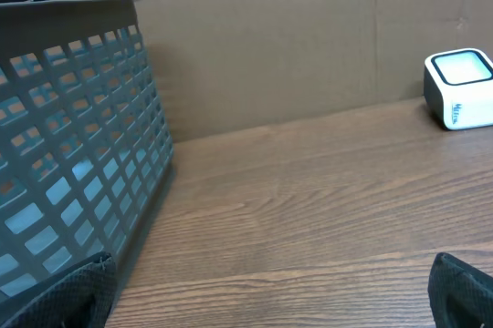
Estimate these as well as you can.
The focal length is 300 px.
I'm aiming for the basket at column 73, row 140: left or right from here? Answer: left
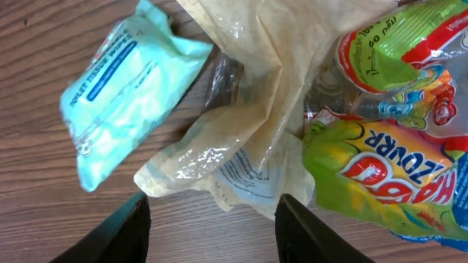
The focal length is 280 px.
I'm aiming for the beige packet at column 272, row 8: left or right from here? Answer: right
